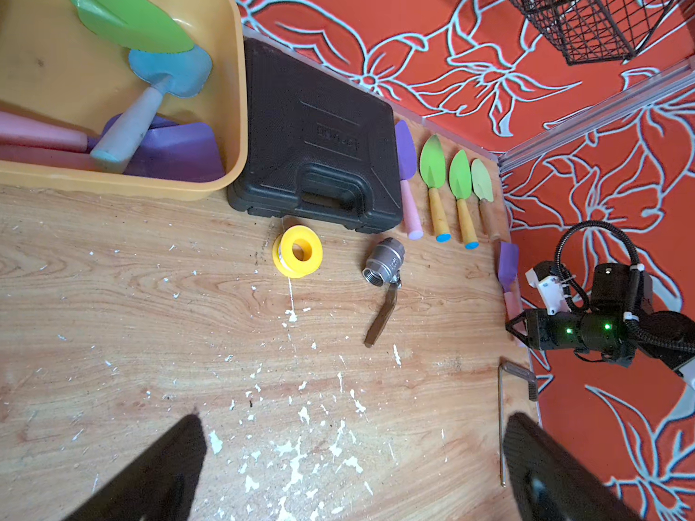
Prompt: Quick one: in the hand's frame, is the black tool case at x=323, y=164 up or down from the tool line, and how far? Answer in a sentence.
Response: Aligning the fingers with the black tool case, as seen in the wrist camera, takes a vertical move of 7 millimeters up.

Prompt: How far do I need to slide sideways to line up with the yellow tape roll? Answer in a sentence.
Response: Measured left/right from the fingertips, the yellow tape roll sits 66 millimeters left.

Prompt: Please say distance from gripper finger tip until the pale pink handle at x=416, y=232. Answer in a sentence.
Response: From the end effector fingertips to the pale pink handle at x=416, y=232 it is 421 millimeters.

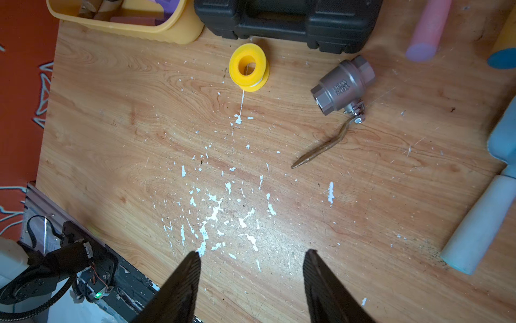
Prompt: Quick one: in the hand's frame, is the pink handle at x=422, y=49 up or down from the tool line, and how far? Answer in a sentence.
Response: Aligning the fingers with the pink handle at x=422, y=49, as seen in the wrist camera, takes a vertical move of 97 millimeters up.

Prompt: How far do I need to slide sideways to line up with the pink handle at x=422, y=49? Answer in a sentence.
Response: Measured left/right from the fingertips, the pink handle at x=422, y=49 sits 176 millimeters right.

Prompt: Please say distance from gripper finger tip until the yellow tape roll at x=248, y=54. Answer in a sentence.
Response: From the end effector fingertips to the yellow tape roll at x=248, y=54 it is 257 millimeters.

